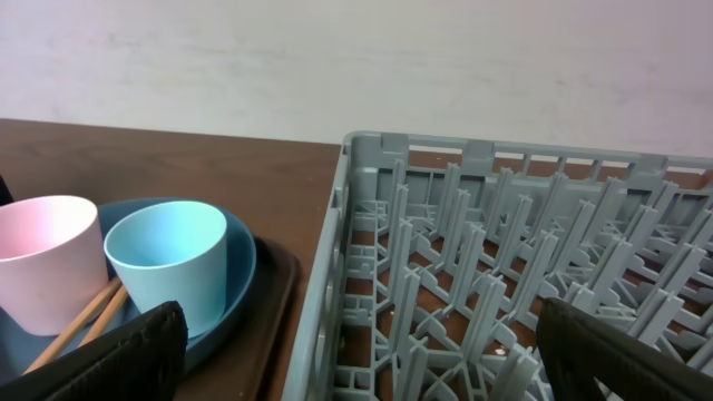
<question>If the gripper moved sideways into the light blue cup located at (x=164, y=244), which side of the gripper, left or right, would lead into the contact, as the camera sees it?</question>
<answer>Left</answer>
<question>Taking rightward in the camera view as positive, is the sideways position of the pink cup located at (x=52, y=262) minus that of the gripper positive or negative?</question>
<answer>Negative</answer>
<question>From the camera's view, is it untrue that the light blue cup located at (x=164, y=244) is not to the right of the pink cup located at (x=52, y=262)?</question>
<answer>Yes</answer>
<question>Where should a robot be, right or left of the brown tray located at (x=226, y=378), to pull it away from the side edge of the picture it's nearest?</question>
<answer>Right</answer>
